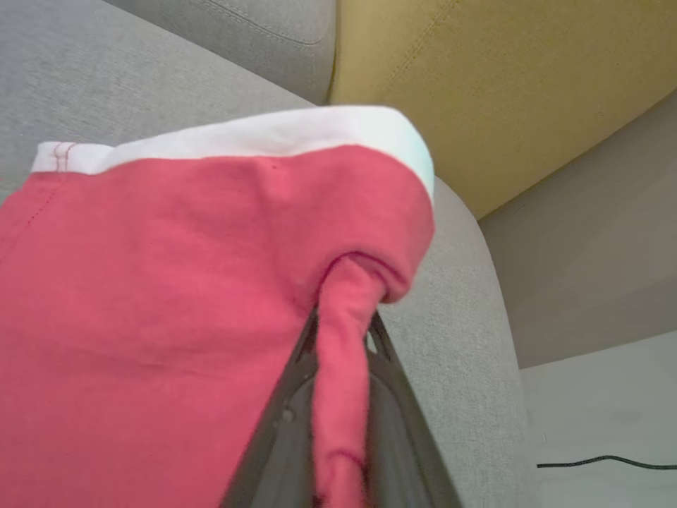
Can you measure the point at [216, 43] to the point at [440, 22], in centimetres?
22.7 cm
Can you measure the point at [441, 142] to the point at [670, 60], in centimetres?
23.7 cm
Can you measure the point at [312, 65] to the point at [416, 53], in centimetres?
14.4 cm
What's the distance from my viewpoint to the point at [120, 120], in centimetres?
20.6 cm
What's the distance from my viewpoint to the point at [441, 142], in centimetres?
43.2 cm
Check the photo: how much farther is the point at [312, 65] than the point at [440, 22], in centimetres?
11.0 cm
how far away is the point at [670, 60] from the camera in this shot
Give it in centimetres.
35.3 cm
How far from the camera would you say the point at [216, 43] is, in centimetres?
38.1 cm
